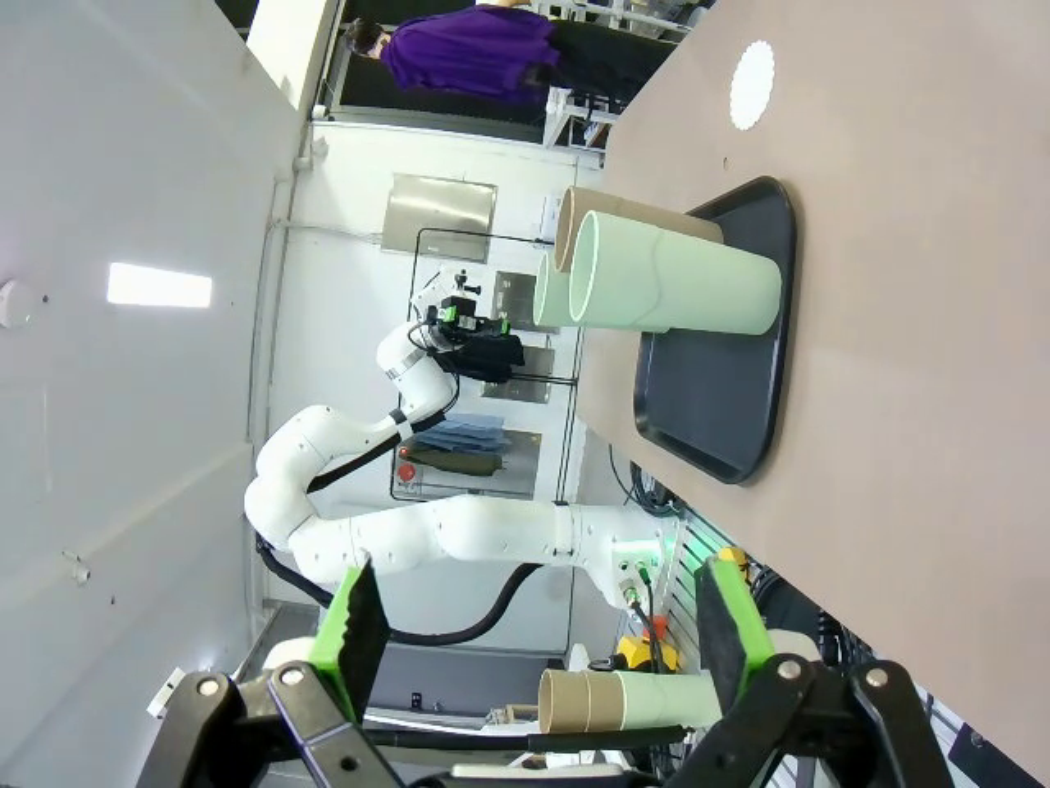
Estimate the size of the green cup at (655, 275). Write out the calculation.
Actual size ≈ 16.9 cm
Endpoints: (574, 266), (779, 290)
Size in the image = √((779 − 574)² + (290 − 266)²) = 206 px
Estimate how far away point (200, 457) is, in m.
3.105
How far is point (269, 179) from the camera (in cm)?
356.6
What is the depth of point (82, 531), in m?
1.891
